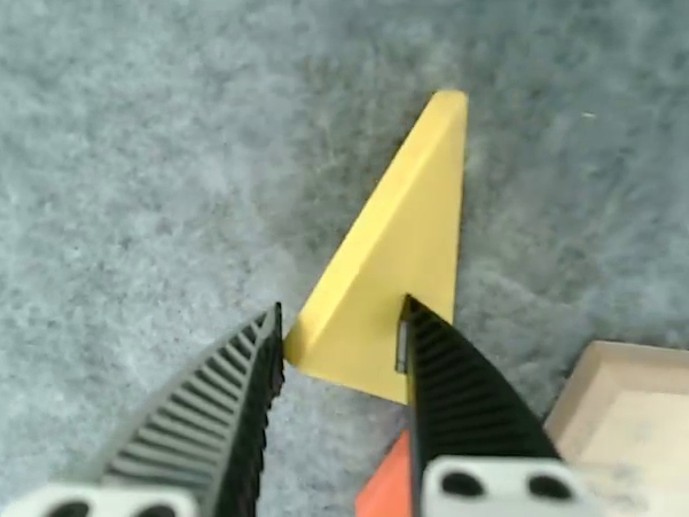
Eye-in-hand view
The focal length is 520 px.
When the surface at (253, 384) and the surface at (316, 455) are compared by distance to the camera, the closer is the surface at (253, 384).
In camera coordinates, the yellow triangle at (397, 243) has a depth of 11.4 centimeters.
The surface at (242, 357) lies at roughly 10.6 centimeters from the camera.
Relative to the camera, the surface at (327, 165) sits at a depth of 11.6 centimeters.
Looking through the camera, the surface at (161, 110) is about 10.8 centimeters away.
The surface at (396, 132) appears at a camera distance of 11.3 centimeters.
The distance from the camera to the surface at (587, 20) is 10.2 centimeters.
Measured in 3D, the distance from the yellow triangle at (397, 243) to the surface at (161, 110) is 5.7 centimeters.
